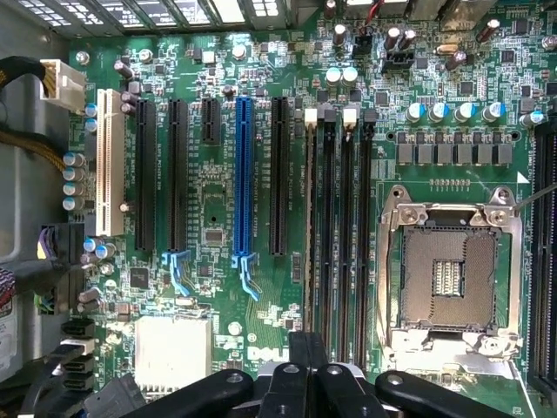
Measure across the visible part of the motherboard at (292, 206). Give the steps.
Actual span ≈ 27.9 cm
Endpoints: (64, 205), (551, 208)
Apparent span = √((551 - 64)² + (208 - 205)²) = 487 px
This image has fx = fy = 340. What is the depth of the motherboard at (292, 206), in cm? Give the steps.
Distance = focal length × actual span / apparent span = 340 × 27.9 / 487 = 19.5 cm
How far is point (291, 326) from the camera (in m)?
0.203
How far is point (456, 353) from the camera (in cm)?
18.5
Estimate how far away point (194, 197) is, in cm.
20.9
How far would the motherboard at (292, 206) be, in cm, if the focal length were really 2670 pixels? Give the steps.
Distance = focal length × actual span / apparent span = 2670 × 27.9 / 487 = 153.0 cm
